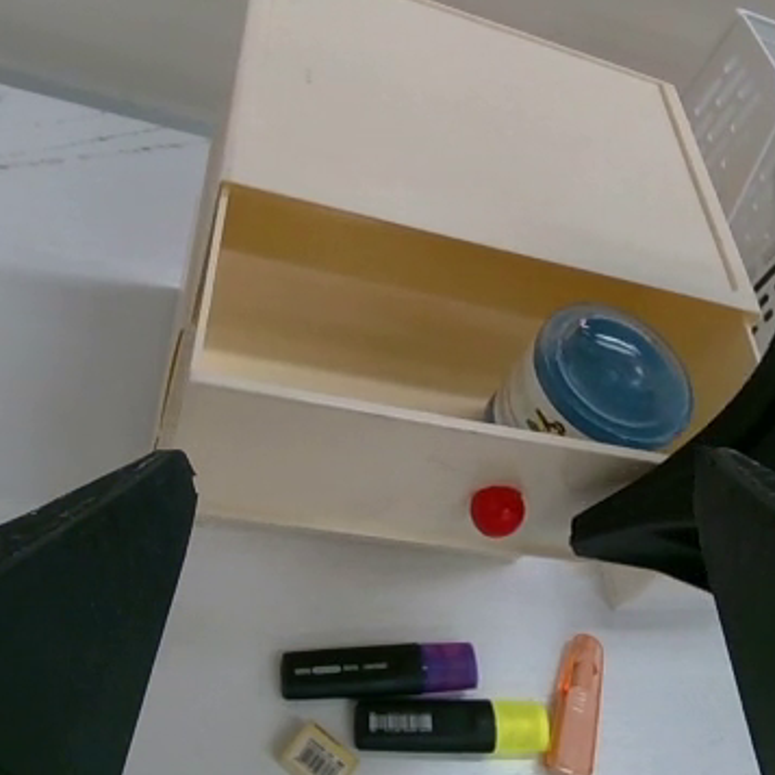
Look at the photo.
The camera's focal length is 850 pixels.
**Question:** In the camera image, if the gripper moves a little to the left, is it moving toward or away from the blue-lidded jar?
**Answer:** Away from

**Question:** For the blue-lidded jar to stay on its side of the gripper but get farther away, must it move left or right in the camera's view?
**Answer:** Right

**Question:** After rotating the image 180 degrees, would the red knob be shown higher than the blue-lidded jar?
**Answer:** Yes

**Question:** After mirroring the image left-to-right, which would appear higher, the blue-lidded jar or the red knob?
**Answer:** The blue-lidded jar

